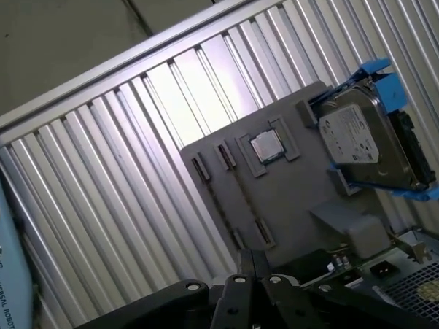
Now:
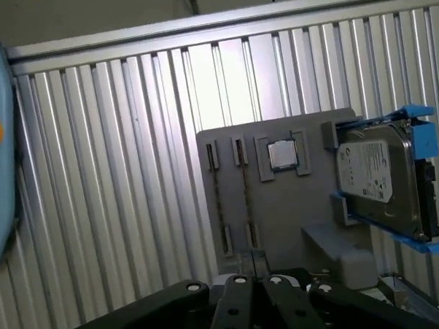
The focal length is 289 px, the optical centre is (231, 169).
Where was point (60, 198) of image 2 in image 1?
[71, 253]
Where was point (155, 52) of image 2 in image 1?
[117, 87]
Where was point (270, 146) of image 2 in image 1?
[252, 141]
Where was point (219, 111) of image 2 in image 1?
[195, 124]
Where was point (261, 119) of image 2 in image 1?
[237, 118]
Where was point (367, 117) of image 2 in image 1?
[337, 85]
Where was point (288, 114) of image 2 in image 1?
[261, 106]
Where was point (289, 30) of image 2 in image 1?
[237, 25]
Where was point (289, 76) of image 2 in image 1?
[251, 69]
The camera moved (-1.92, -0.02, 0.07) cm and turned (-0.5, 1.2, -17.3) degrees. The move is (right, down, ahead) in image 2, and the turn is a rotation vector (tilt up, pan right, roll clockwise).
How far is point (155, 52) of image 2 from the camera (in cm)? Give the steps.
Match in image 1: (117, 87)
Lens distortion: small
Corrected for the turn = (117, 87) rotated by (0.5, -1.2, 17.3) degrees = (140, 52)
Shift in x = 140 - 155 = -15 px
Pixels from centre = 140 - 231 = -91 px
Depth = (focal length * move right - pixels from centre * move ahead) / shift = (289 * (-1.92) - (-91) * 0.07) / (-15) = (-554.88 - (-6.37)) / (-15) = -548.51 / (-15) = 36.6 cm
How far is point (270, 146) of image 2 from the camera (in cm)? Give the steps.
Match in image 1: (252, 141)
Lens distortion: small
Corrected for the turn = (252, 141) rotated by (0.5, -1.2, 17.3) degrees = (254, 145)
Shift in x = 254 - 270 = -16 px
Pixels from centre = 254 - 231 = 23 px
Depth = (focal length * move right - pixels from centre * move ahead) / shift = (289 * (-1.92) - 23 * 0.07) / (-16) = (-554.88 - 1.61) / (-16) = -556.49 / (-16) = 34.8 cm
